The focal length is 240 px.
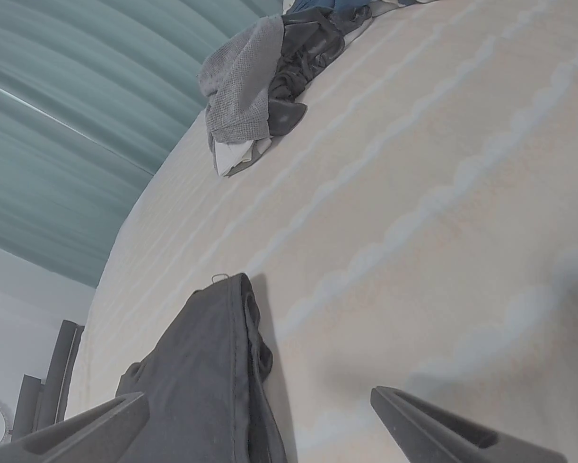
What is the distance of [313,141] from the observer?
0.861 feet

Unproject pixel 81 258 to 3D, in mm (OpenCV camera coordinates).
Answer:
(-1967, 192, 1839)

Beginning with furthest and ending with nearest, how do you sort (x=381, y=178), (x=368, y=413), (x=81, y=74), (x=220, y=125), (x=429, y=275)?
(x=81, y=74) > (x=220, y=125) > (x=381, y=178) > (x=429, y=275) > (x=368, y=413)

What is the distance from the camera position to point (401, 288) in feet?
0.421

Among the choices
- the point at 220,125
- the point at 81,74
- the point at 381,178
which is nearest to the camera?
the point at 381,178

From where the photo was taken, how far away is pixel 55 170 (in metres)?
1.300

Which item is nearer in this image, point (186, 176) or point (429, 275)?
point (429, 275)

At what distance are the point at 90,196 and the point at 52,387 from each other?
172.9 centimetres

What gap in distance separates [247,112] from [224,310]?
0.769ft

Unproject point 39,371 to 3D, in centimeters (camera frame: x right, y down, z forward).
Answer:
(-241.8, 128.1, 138.0)

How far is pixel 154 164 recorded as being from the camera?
1535 millimetres

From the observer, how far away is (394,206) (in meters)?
0.158

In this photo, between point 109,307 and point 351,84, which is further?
point 109,307

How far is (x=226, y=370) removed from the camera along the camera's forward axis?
0.154m

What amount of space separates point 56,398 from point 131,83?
254.6 centimetres

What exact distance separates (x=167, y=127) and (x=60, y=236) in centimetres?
143.2

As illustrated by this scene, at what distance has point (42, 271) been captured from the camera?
171.7cm

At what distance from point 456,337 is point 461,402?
1.16 inches

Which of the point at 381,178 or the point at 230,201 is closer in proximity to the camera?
the point at 381,178

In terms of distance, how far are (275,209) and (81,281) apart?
285.1cm

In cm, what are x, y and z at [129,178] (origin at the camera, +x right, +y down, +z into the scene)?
(-111.7, -41.4, 153.6)

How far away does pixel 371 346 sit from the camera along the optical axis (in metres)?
0.121

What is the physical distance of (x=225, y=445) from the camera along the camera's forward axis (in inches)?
4.81
